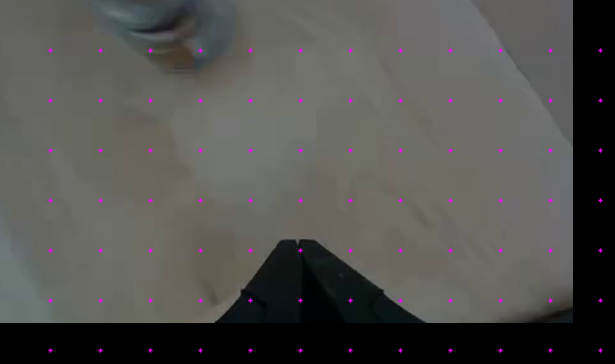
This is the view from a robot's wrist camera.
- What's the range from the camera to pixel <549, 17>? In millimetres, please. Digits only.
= 170
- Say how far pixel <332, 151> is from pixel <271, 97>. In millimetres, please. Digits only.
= 34
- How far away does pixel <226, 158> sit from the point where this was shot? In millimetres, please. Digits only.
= 170
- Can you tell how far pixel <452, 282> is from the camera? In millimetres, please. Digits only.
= 165
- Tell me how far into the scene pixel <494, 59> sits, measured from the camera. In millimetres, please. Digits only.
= 169
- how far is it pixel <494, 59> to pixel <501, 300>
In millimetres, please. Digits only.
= 95
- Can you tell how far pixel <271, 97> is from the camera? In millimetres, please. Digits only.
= 171
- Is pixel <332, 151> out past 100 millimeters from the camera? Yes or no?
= Yes.
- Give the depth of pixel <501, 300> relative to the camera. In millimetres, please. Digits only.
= 164
